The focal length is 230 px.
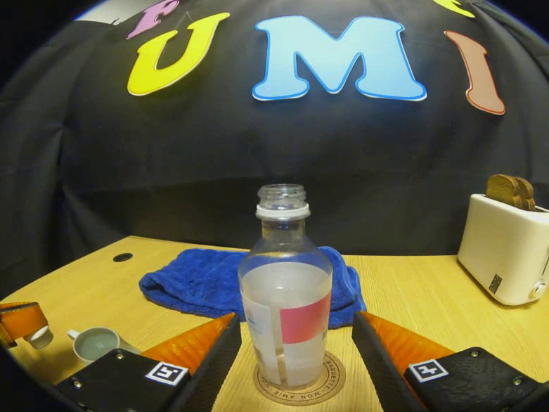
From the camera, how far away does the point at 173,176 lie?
532mm

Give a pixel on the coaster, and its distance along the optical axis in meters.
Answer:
(300, 387), 0.134 meters

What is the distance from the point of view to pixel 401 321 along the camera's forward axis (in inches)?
8.56

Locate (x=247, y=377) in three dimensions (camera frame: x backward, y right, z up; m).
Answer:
(-0.156, -0.032, -0.186)

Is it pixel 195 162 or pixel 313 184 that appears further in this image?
pixel 195 162

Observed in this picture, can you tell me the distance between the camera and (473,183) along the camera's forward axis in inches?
13.45

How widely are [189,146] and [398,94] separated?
48.0 cm

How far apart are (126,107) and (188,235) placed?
0.48 m

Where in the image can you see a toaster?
[511,248]

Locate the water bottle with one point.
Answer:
(285,299)

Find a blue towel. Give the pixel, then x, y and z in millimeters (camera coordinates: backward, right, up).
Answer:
(209, 283), at (-297, -96, -124)

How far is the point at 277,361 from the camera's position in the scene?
0.391 ft

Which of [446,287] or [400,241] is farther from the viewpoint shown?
[400,241]

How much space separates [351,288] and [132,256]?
0.53 m

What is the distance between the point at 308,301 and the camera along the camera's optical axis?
0.11 m

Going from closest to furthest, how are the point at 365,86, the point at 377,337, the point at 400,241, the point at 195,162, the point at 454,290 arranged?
1. the point at 377,337
2. the point at 454,290
3. the point at 365,86
4. the point at 400,241
5. the point at 195,162

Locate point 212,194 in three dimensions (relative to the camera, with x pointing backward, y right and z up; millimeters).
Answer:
(-512, -145, 32)

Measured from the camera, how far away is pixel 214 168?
496mm

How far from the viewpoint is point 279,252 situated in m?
0.12

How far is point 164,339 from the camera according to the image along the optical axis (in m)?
0.21

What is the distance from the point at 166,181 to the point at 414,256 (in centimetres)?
62.9
